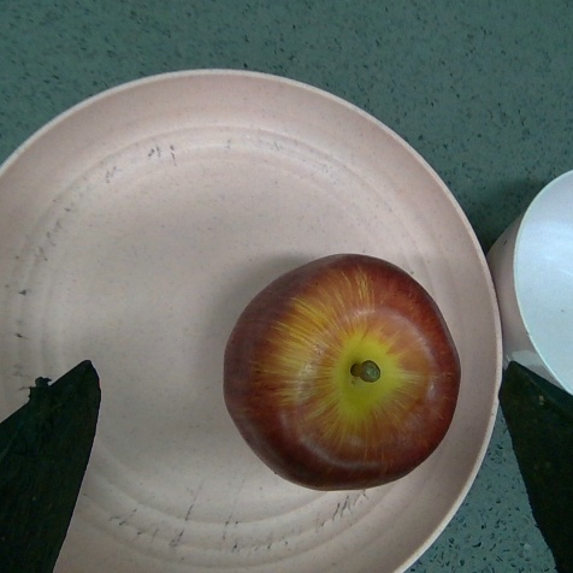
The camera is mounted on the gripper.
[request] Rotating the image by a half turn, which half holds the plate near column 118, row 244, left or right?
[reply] Right
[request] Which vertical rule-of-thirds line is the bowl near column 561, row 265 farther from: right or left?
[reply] Left
